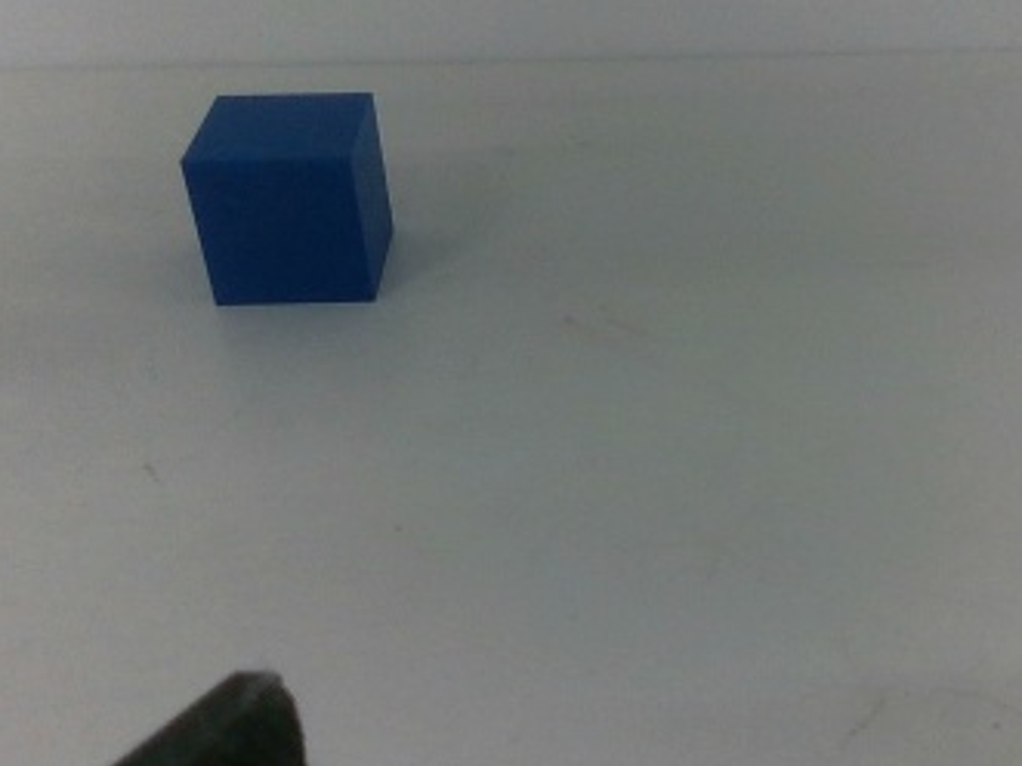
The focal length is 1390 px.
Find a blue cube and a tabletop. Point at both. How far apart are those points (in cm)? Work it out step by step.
Blue cube: pixel (285, 196), depth ≈ 43.3 cm
Tabletop: pixel (844, 396), depth ≈ 41.4 cm
Gap in the image plane ≈ 18.1 cm
Depth gap = 43.3 - 41.4 = 1.9 cm
Distance = sqrt(gap in the image plane^2 + depth gap^2) = sqrt(18.1^2 + 1.9^2) = 18.2 cm
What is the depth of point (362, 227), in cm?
44.2
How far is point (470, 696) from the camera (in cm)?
32.0
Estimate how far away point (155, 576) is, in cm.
35.4
